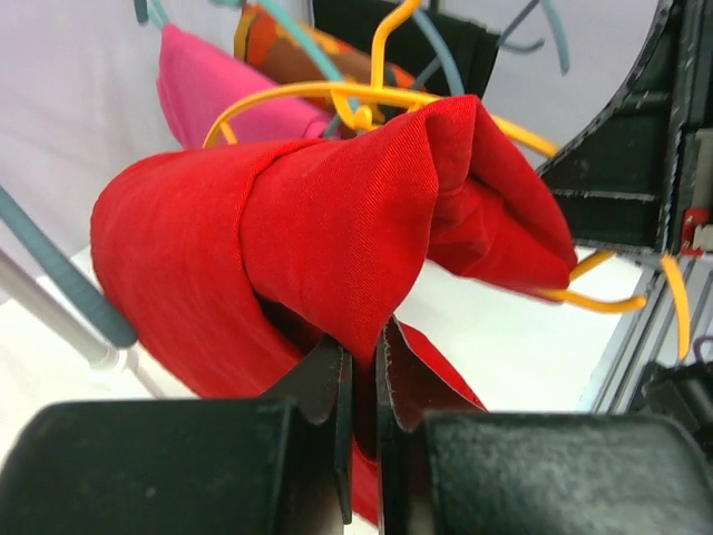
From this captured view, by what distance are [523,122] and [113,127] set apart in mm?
618

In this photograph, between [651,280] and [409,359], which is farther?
[651,280]

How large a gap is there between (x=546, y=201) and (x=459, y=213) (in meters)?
0.042

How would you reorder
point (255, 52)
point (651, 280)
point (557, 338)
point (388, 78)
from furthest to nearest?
1. point (651, 280)
2. point (557, 338)
3. point (255, 52)
4. point (388, 78)

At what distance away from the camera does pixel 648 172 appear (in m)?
0.174

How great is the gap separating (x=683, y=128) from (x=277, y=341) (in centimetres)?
16.9

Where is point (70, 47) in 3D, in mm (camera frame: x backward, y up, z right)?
(-527, 270, -357)

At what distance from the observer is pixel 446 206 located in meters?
0.144

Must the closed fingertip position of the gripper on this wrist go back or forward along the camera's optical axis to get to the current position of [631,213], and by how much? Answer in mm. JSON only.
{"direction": "forward", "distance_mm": 34}

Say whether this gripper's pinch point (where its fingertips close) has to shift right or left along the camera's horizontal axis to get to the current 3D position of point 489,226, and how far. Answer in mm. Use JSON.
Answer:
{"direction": "right", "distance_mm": 46}

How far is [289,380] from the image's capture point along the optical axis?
0.289 feet

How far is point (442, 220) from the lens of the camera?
0.147 meters

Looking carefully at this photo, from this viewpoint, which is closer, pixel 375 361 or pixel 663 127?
pixel 375 361

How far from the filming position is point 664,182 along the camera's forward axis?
0.555ft

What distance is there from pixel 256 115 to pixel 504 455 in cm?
42.9

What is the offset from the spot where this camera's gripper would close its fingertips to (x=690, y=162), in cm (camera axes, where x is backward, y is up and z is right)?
(-1.3, 5.9, 12.2)

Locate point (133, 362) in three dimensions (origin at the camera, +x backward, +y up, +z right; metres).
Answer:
(-0.551, -0.120, -0.292)

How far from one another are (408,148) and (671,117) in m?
0.121

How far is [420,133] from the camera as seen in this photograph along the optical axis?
0.108 metres

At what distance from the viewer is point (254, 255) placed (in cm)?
14.1

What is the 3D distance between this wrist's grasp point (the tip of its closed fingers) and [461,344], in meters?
0.458

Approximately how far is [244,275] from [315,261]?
0.040 meters

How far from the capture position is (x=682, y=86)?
15.7 cm

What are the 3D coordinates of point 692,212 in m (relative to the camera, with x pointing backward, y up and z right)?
(-0.166, 0.022, 0.128)

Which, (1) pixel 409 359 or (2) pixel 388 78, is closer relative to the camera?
(1) pixel 409 359

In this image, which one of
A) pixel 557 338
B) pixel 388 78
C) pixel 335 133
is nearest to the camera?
pixel 335 133

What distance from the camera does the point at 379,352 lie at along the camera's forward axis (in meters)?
0.104
